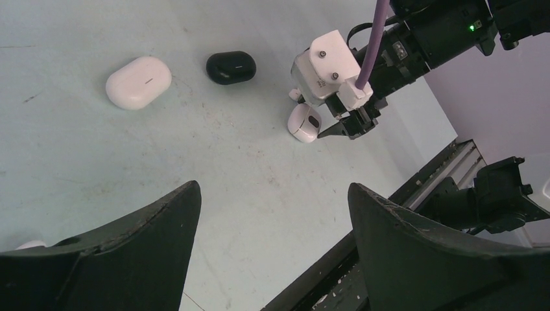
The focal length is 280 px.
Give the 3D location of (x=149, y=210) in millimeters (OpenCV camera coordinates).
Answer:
(-48, 21, 105)

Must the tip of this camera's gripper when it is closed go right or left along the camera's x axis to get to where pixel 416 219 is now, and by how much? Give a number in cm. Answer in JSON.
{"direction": "right", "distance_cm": 5.2}

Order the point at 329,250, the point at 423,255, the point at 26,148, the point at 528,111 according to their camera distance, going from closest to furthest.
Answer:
the point at 423,255 < the point at 26,148 < the point at 329,250 < the point at 528,111

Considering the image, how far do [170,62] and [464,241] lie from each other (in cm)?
32.0

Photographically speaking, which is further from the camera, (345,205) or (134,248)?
(345,205)

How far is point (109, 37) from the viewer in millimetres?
285

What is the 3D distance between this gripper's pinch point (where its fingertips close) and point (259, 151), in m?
0.189

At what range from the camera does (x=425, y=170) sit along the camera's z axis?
1.772 feet

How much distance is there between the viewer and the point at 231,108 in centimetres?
33.6

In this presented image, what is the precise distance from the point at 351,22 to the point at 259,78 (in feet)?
1.029

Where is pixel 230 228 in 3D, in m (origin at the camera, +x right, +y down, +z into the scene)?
(-0.047, 0.074, 0.284)

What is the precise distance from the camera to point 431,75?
70.1 centimetres

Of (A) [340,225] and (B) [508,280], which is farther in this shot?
(A) [340,225]

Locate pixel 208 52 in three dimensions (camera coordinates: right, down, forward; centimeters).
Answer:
(-8.6, -12.9, 34.7)

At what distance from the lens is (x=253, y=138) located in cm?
33.8

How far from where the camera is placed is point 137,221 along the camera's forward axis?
0.094m

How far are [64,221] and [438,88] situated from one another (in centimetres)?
78.3

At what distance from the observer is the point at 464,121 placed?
2.247 ft

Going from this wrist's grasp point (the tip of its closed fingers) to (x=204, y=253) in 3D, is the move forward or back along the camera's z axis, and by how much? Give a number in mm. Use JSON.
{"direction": "forward", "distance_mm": 112}

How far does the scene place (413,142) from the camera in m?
0.538

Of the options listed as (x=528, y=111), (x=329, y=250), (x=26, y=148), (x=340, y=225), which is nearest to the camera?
(x=26, y=148)

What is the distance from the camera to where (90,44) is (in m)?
0.272

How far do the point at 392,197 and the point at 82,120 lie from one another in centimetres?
43.1

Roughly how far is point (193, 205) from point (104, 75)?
8.03 inches

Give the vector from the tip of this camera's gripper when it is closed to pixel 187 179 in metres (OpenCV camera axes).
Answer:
(-0.087, 0.005, 0.128)

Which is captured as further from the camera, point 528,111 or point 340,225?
point 528,111

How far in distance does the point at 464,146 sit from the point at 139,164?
70.5 cm
